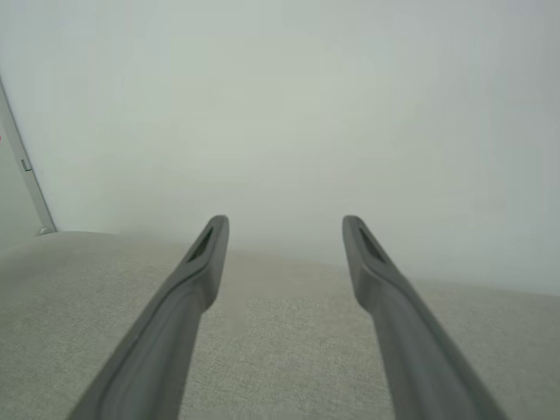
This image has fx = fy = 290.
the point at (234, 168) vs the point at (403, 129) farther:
The point at (234, 168).
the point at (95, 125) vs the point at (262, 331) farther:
The point at (95, 125).
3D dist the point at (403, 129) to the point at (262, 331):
16.0 inches.
